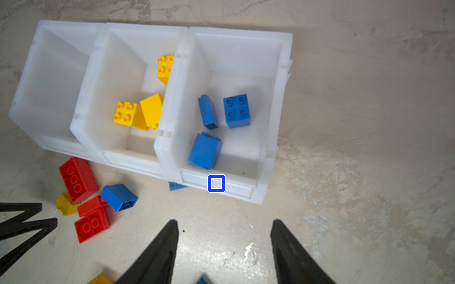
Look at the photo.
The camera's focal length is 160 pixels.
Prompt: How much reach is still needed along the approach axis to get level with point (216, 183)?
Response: roughly 3.7 inches

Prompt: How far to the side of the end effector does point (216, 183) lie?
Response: left 0.3 inches

